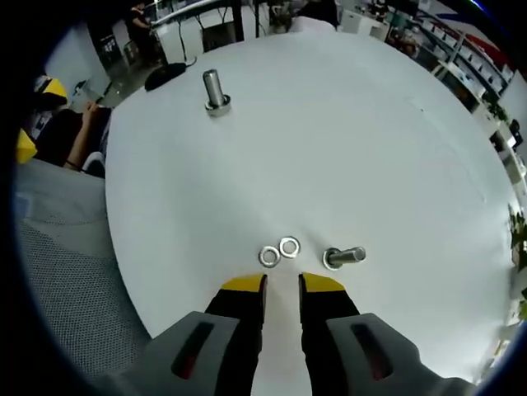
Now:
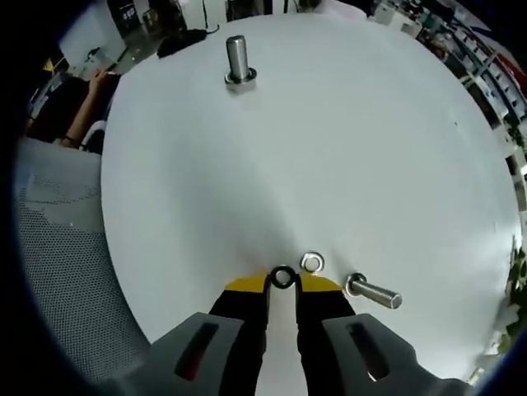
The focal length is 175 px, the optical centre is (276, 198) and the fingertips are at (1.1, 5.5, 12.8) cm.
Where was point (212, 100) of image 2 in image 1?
[196, 125]
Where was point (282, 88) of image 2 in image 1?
[254, 108]
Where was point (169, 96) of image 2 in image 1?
[159, 124]
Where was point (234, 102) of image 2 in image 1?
[214, 126]
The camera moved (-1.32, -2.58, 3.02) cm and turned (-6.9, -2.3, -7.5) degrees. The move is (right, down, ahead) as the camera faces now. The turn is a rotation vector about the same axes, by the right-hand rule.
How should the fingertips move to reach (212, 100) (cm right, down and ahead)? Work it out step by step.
In image 1: (196, 125)
Lens distortion: too large to triangulate
Estimated depth: about 16.6 cm
Right of the camera: about -7.3 cm
Down from the camera: about -11.1 cm
From the fingertips = (right, down, depth) - fingertips = (-7.3, -11.1, 16.6) - (1.1, 5.5, 12.8) = (-8.4, -16.6, 3.8) cm
Between the fingers? no
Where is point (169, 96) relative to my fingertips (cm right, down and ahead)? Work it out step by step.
In image 1: (159, 124)
Lens distortion: too large to triangulate
Estimated depth: about 17.2 cm
Right of the camera: about -14.4 cm
Down from the camera: about -13.7 cm
From the fingertips = (right, down, depth) - fingertips = (-14.4, -13.7, 17.2) - (1.1, 5.5, 12.8) = (-15.5, -19.2, 4.4) cm
Between the fingers? no
